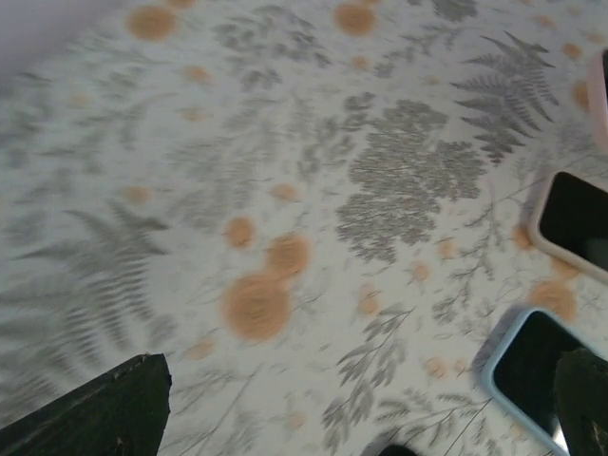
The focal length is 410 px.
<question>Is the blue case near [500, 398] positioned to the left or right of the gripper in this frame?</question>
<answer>That's right.</answer>
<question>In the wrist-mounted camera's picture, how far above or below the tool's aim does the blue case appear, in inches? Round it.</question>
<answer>You need 6 inches down.</answer>
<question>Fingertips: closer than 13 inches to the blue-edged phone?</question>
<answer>Yes</answer>
